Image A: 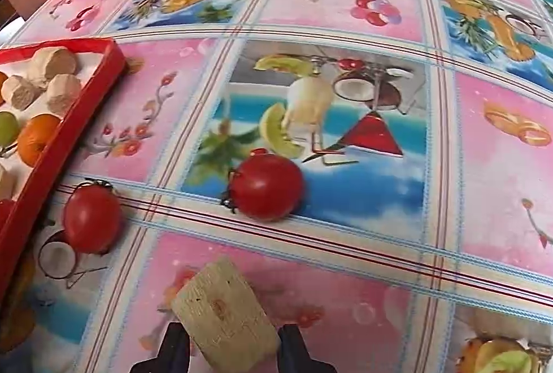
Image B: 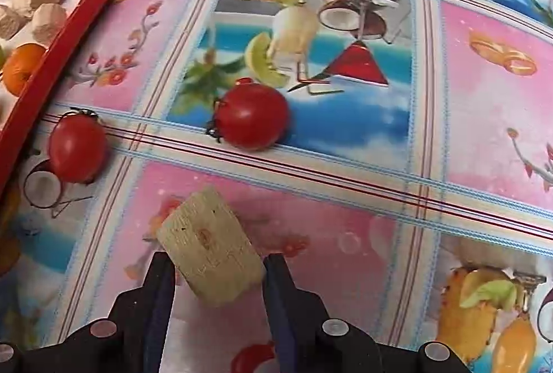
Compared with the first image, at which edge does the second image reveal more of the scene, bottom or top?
bottom
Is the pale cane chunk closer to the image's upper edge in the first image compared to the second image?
no
